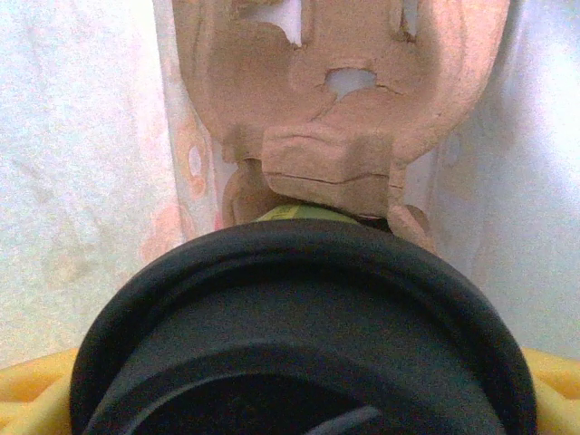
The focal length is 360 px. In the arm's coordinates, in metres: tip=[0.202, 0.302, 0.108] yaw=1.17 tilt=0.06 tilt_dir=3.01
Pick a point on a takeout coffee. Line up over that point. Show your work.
Takeout coffee: at (299, 308)
Spot straight below the gripper: (298, 214)
Gap right in the image: about 0.001 m
Gap up in the image: about 0.034 m (as if seen from straight overhead; perspective puts the point's pixel below the landing spot)
Image right, in the arm's axes = (cos(yaw), sin(yaw)) = (cos(1.17), sin(1.17)) = (0.390, 0.921)
Image up, in the arm's axes = (-sin(yaw), cos(yaw)) = (-0.921, 0.390)
Move = gap right * image right + gap up * image up = 0.001 * (0.390, 0.921) + 0.034 * (-0.921, 0.390) = (-0.031, 0.014) m
New position = tip + move = (0.202, 0.302) + (-0.031, 0.014) = (0.171, 0.316) m
Distance to move = sqrt((-0.031)^2 + 0.014^2) = 0.034 m
Lined up before the move (within 0.02 m)? 0.034 >= 0.02, so no
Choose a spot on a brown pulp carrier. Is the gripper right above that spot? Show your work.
Brown pulp carrier: at (335, 91)
Spot straight below the gripper: (298, 214)
Gap right in the image: about 0.017 m
Gap up in the image: about 0.060 m
Image right, in the arm's axes = (cos(yaw), sin(yaw)) = (cos(1.17), sin(1.17)) = (0.390, 0.921)
Image up, in the arm's axes = (-sin(yaw), cos(yaw)) = (-0.921, 0.390)
Move = gap right * image right + gap up * image up = 0.017 * (0.390, 0.921) + 0.060 * (-0.921, 0.390) = (-0.049, 0.039) m
New position = tip + move = (0.202, 0.302) + (-0.049, 0.039) = (0.153, 0.341) m
Distance to move = sqrt((-0.049)^2 + 0.039^2) = 0.063 m
Lined up (within 0.02 m)? 0.063 >= 0.02, so no
